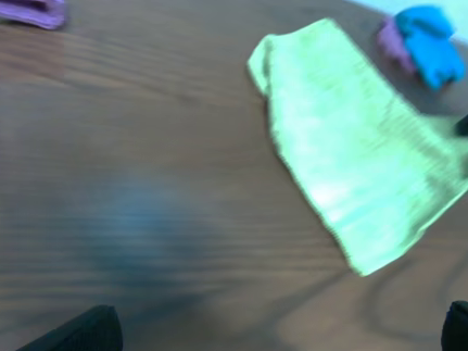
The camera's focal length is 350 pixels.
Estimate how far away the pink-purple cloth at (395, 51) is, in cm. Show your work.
True size ~ 9.2 cm
Opposite edges: (383, 24), (403, 70)
Apparent size = sqrt((403 - 383)**2 + (70 - 24)**2) = 50 px
Depth = focal length * true size / apparent size = 350 * 9.2 / 50 = 64.4 cm
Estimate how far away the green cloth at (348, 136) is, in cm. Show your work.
True size ~ 28.0 cm
Opposite edges: (258, 45), (433, 221)
Apparent size = sqrt((433 - 258)**2 + (221 - 45)**2) = 248 px
Depth = focal length * true size / apparent size = 350 * 28.0 / 248 = 39.5 cm
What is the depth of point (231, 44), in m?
0.42
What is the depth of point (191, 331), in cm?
22.2
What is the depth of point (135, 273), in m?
0.23
